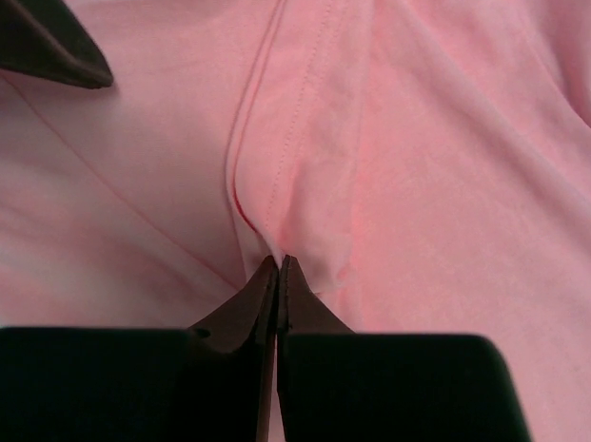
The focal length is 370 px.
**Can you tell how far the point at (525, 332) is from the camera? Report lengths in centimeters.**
17.0 cm

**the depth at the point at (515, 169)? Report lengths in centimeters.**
16.4 cm

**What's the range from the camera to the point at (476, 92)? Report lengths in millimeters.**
161 mm

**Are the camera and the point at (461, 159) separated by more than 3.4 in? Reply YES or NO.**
YES

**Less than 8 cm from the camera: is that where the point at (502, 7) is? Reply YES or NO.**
NO

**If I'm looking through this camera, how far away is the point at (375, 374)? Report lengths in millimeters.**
32 mm

